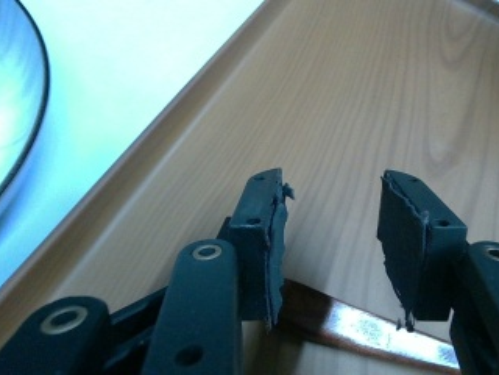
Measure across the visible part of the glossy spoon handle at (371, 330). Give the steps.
Actual span ≈ 1.4 cm
Endpoints: (362, 354), (377, 317)
Apparent span = √((377 - 362)² + (354 - 317)²) = 40 px
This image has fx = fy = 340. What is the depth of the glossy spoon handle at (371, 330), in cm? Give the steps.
Depth = focal length × actual span / apparent span = 340 × 1.4 / 40 = 11.9 cm
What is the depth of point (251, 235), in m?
0.073
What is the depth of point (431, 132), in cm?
18.9
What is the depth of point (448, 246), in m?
0.072
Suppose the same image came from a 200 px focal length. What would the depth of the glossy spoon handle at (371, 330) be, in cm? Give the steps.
Depth = focal length × actual span / apparent span = 200 × 1.4 / 40 = 7.0 cm
